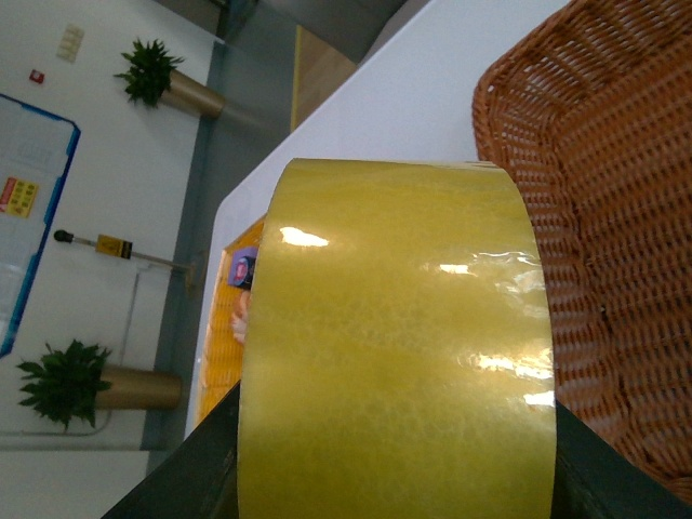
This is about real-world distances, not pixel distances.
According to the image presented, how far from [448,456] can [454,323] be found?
0.80 inches

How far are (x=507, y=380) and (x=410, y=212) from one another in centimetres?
3.3

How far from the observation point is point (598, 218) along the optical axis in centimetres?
31.0

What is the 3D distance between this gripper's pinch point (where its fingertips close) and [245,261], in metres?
0.534

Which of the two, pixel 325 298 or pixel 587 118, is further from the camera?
pixel 587 118

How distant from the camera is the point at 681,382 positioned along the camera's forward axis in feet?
0.809

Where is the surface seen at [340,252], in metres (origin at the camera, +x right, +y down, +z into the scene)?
(-0.001, -0.002, 0.074)

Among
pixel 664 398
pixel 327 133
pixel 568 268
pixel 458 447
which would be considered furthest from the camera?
pixel 327 133

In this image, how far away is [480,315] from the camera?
71 mm

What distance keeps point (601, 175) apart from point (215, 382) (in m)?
0.587

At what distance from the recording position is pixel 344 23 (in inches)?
47.02

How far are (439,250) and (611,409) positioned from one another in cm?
25.7

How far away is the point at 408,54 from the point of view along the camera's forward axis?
0.585 meters

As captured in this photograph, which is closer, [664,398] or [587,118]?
[664,398]

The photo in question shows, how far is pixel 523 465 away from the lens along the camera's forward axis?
0.212 feet

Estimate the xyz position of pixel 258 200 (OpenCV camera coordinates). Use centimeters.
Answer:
(-17.1, -12.6, 84.7)

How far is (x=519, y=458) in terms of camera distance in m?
0.065

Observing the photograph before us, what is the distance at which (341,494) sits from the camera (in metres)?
0.065

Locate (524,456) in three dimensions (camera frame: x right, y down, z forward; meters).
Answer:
(0.027, 0.029, 0.065)

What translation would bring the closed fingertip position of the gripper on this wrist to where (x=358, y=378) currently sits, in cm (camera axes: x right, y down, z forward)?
(-0.6, -0.5, -3.4)

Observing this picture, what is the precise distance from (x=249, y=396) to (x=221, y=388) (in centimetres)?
65.2

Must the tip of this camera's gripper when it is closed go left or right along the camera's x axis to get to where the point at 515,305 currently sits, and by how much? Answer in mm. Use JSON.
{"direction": "right", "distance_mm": 21}

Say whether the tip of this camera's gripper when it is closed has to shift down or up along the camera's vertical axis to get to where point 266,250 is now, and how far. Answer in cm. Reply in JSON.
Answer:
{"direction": "up", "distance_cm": 2.5}

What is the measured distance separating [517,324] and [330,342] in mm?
31

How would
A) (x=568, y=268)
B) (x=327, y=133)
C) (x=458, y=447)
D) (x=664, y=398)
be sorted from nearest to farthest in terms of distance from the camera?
1. (x=458, y=447)
2. (x=664, y=398)
3. (x=568, y=268)
4. (x=327, y=133)

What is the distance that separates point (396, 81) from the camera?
59.1 centimetres
